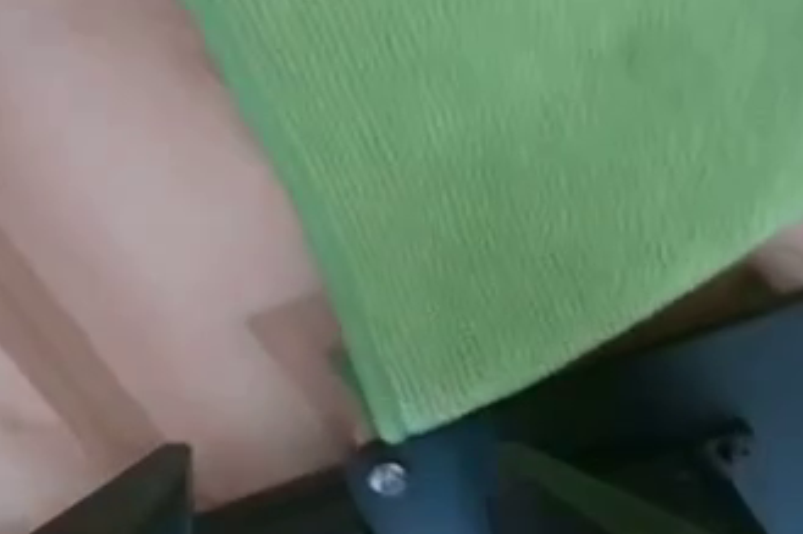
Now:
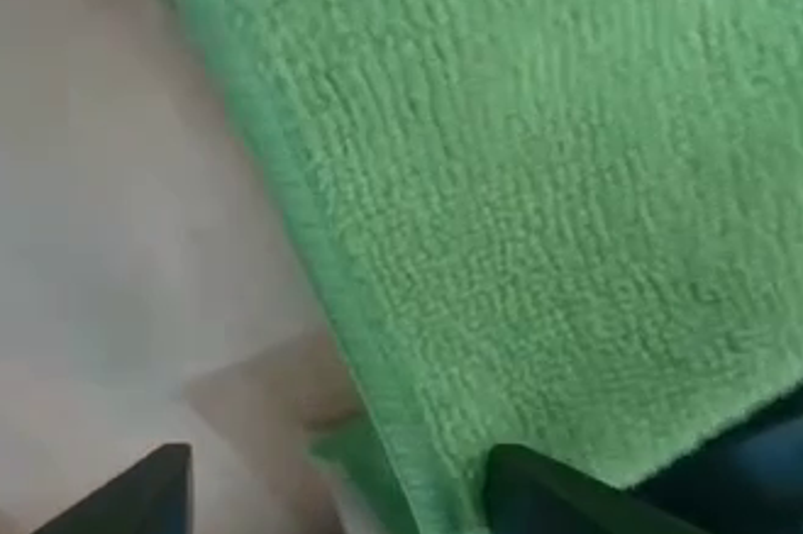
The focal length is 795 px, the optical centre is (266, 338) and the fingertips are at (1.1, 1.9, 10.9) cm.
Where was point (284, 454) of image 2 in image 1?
[314, 375]
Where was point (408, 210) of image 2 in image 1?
[370, 208]
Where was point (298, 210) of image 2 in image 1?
[304, 199]
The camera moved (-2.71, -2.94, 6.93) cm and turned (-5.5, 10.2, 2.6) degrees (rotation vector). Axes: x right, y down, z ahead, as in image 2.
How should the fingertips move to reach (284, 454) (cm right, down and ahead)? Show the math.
Same point in image 1: (314, 375)
Lens distortion: small
Corrected for the turn = (314, 375) rotated by (5.5, -10.2, -2.6) degrees = (172, 299)
Shift in y = 299 − 454 = -155 px
Pixels from centre = 299 − 338 = -39 px
Depth = (focal length × move down − pixels from centre × move ahead) / shift = (795 × (-2.94) − (-39) × 6.93) / (-155) = (-2337.3 − (-270.27)) / (-155) = -2067.03 / (-155) = 13.3 cm
Right of the camera = (x − centre x) × depth / focal length = (284 − 266) × 13.3 / 795 = 0.3 cm
Down from the camera = (y − centre y) × depth / focal length = (454 − 338) × 13.3 / 795 = 1.9 cm
Offset = (right, down, depth) − fingertips = (0.3, 1.9, 13.3) − (1.1, 1.9, 10.9) = (-0.8, 0.0, 2.4) cm
If I closed now, would that point be between the fingertips? no
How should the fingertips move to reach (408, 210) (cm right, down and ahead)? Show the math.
Same point in image 1: (370, 208)
Lens distortion: small
Corrected for the turn = (370, 208) rotated by (5.5, -10.2, -2.6) degrees = (221, 128)
Shift in x = 221 − 408 = -187 px
Pixels from centre = 221 − 266 = -45 px
Depth = (focal length × move right − pixels from centre × move ahead) / shift = (795 × (-2.71) − (-45) × 6.93) / (-187) = (-2154.45 − (-311.85)) / (-187) = -1842.6 / (-187) = 9.9 cm
Right of the camera = (x − centre x) × depth / focal length = (408 − 266) × 9.9 / 795 = 1.8 cm
Down from the camera = (y − centre y) × depth / focal length = (210 − 338) × 9.9 / 795 = -1.6 cm
Offset = (right, down, depth) − fingertips = (1.8, -1.6, 9.9) − (1.1, 1.9, 10.9) = (0.7, -3.5, -1.0) cm
If I closed now, would that point be between the fingertips? no
